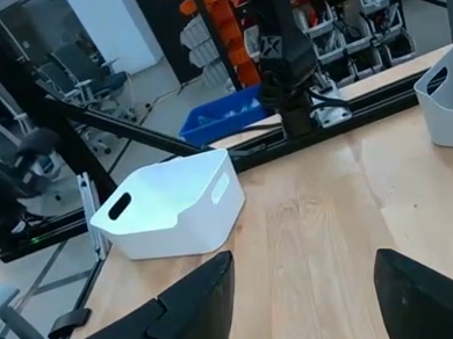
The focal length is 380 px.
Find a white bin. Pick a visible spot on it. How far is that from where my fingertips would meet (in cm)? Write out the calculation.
Where the fingertips would meet: at (303, 265), depth ≈ 10.9 cm
White bin: at (164, 199), depth ≈ 61.0 cm
Ahead = object depth − fingertip depth = 61.0 − 10.9 = 50.1 cm
Right of the fingertips ≈ -17.7 cm
Down from the fingertips ≈ -2.2 cm
Distance = √(ahead² + right² + down²) = √(50.1² + (-17.7)² + (-2.2)²) = 53.2 cm
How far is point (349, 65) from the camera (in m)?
2.13
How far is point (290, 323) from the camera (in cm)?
36.2
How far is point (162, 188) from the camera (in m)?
0.61
